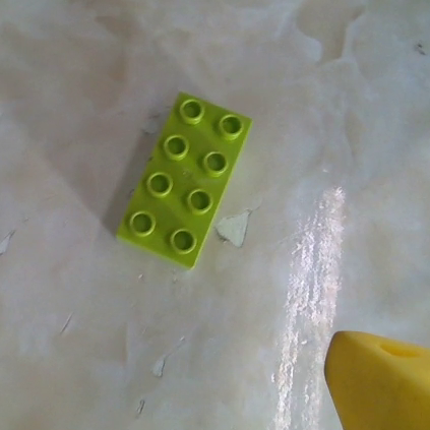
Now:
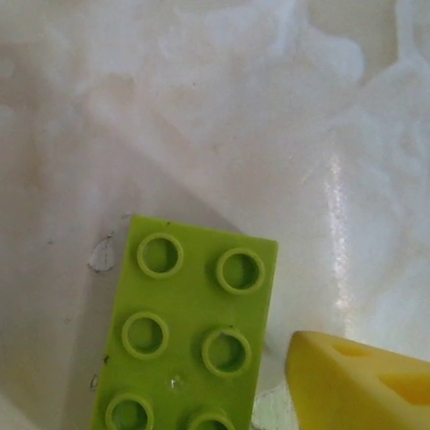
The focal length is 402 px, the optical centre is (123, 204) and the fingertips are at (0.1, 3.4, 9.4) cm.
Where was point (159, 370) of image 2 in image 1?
[179, 165]
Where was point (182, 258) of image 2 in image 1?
[203, 113]
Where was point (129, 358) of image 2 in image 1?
[165, 156]
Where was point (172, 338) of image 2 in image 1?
[189, 150]
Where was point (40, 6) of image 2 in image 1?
out of view
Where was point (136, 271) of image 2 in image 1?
[176, 117]
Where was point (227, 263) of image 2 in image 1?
[225, 121]
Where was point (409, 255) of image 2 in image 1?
[324, 160]
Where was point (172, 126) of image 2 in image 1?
[206, 64]
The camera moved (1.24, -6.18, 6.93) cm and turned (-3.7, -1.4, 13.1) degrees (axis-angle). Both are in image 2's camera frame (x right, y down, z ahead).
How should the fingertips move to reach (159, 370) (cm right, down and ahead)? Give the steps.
Same point in image 1: (179, 165)
Lens distortion: small
Without the rotation = (179, 165) rotated by (3.7, 1.4, -13.1) degrees = (176, 126)
Disparity in y = 126 - 370 = -244 px
Pixels from centre = 126 - 204 = -78 px
Depth = (focal length * move down - pixels from centre * move ahead) / disparity = (402 * (-6.18) - (-78) * 6.93) / (-244) = (-2484.36 - (-540.54)) / (-244) = -1943.82 / (-244) = 8.0 cm
Right of the camera = (x - centre x) * depth / focal length = (159 - 123) * 8.0 / 402 = 0.7 cm
Down from the camera = (y - centre y) * depth / focal length = (370 - 204) * 8.0 / 402 = 3.3 cm
From the fingertips = (right, down, depth) - fingertips = (0.7, 3.3, 8.0) - (0.1, 3.4, 9.4) = (0.6, -0.1, -1.4) cm
Is that point where the fingertips would close? yes
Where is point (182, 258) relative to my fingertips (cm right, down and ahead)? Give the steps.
Same point in image 1: (203, 113)
Lens distortion: small
Without the rotation = (203, 113) rotated by (3.7, 1.4, -13.1) degrees = (188, 68)
Disparity in y = 68 - 258 = -190 px
Pixels from centre = 68 - 204 = -136 px
Depth = (focal length * move down - pixels from centre * move ahead) / disparity = (402 * (-6.18) - (-136) * 6.93) / (-190) = (-2484.36 - (-942.48)) / (-190) = -1541.88 / (-190) = 8.1 cm
Right of the camera = (x - centre x) * depth / focal length = (182 - 123) * 8.1 / 402 = 1.2 cm
Down from the camera = (y - centre y) * depth / focal length = (258 - 204) * 8.1 / 402 = 1.1 cm
From the fingertips = (right, down, depth) - fingertips = (1.2, 1.1, 8.1) - (0.1, 3.4, 9.4) = (1.1, -2.3, -1.3) cm
Is that point where the fingertips would close? no
